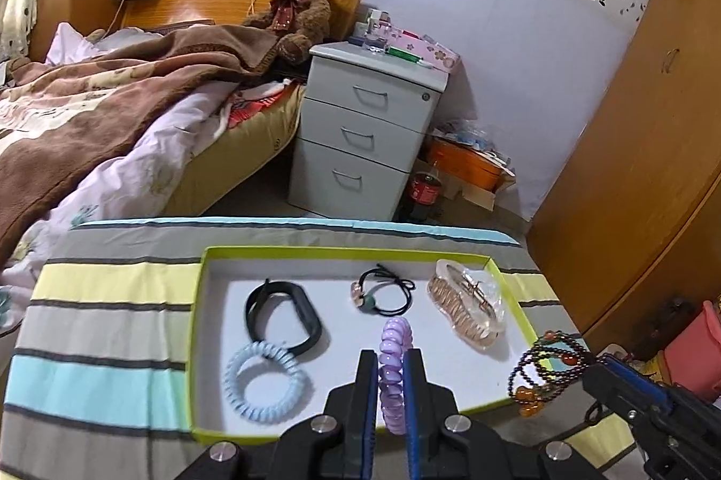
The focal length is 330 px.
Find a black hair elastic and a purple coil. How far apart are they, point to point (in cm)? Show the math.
Black hair elastic: pixel (365, 301), depth ≈ 27.4 cm
Purple coil: pixel (397, 337), depth ≈ 13.1 cm
Offset across the image ≈ 2.3 cm
Depth offset = 27.4 - 13.1 = 14.3 cm
Distance = √(offset across the image² + depth offset²) = √(2.3² + 14.3²) = 14.5 cm
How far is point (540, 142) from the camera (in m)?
1.235
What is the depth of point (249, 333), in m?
0.217
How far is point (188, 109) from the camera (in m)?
0.532
